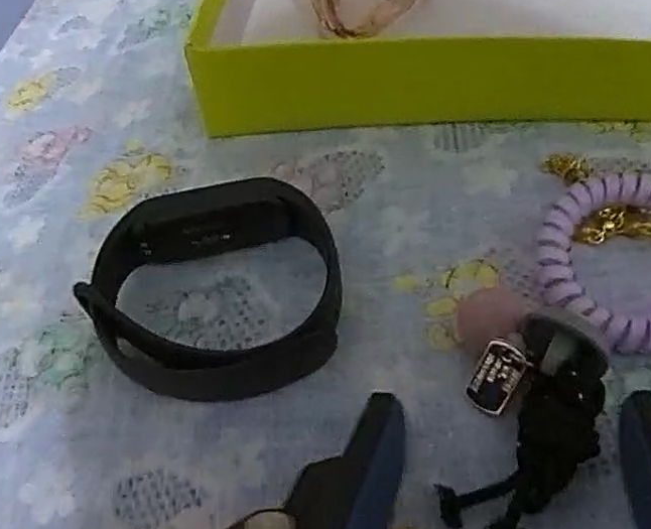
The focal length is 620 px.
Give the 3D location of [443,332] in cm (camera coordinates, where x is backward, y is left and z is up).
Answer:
(-14.3, -2.7, -1.6)

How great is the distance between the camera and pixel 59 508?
12.9 cm

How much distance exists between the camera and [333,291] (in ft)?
0.465

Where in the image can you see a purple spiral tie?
(640, 261)

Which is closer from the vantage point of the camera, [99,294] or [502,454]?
[502,454]

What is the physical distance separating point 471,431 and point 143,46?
0.197 meters

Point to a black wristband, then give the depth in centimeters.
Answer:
(217, 291), 15.9 centimeters

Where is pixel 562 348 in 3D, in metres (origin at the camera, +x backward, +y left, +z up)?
(-0.118, -0.047, -0.017)

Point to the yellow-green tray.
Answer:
(569, 80)

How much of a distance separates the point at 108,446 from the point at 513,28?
19.3 centimetres

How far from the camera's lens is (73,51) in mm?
246

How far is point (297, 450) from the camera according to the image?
131 millimetres

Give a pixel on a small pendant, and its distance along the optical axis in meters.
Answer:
(549,432), 0.114 meters

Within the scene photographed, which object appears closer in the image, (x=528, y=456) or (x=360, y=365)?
(x=528, y=456)

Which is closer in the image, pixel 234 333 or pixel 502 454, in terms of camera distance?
pixel 502 454

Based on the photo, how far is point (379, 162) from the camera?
0.178m

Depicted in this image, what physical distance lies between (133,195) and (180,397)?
0.072m

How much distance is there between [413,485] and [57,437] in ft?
0.286

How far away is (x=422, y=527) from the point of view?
11.6 cm

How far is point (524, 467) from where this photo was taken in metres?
0.114

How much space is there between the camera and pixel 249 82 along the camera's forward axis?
0.176 metres
